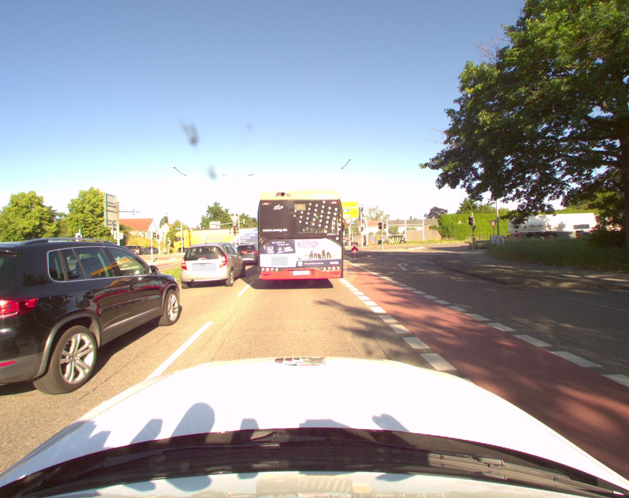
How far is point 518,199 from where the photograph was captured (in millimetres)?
16319

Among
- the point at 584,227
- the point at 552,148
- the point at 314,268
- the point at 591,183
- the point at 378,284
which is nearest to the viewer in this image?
the point at 314,268

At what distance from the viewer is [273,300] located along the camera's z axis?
7.75m

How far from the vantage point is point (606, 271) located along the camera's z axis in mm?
11244

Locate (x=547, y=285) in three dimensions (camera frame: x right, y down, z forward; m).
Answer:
(6.93, 1.06, 9.78)

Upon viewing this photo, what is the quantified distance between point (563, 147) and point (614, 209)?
7331mm

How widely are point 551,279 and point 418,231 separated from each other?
58.2m

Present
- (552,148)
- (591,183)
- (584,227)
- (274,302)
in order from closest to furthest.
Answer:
(274,302), (552,148), (591,183), (584,227)

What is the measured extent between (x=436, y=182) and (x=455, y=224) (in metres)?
55.8

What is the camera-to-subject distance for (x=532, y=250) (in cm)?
1586

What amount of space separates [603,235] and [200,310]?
17857mm

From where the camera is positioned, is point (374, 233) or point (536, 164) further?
point (374, 233)

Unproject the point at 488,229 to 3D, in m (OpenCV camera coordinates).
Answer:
(35.86, -4.15, 66.73)

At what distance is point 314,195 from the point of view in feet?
30.1

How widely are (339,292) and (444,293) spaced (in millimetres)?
2836

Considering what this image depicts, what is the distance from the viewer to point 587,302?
24.8 ft

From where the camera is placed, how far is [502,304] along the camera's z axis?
7.35 m

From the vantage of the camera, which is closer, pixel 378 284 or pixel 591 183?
pixel 378 284

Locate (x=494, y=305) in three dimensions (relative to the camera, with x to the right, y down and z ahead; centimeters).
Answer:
(404, 125, 732)

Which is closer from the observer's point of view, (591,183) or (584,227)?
(591,183)

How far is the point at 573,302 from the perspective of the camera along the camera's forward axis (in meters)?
7.69

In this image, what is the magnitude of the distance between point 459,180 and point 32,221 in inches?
2587

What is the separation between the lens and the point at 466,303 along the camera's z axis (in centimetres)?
750
